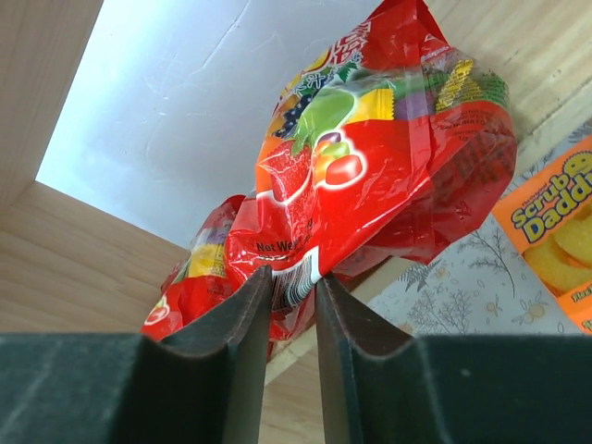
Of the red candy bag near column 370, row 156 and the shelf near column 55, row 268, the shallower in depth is the red candy bag.
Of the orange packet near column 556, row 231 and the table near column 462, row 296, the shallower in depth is the orange packet.
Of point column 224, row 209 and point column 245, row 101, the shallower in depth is point column 224, row 209.
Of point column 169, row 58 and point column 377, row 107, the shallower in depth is point column 377, row 107.
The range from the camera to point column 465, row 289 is 39 centimetres.
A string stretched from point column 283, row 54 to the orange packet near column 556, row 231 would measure 34 centimetres.
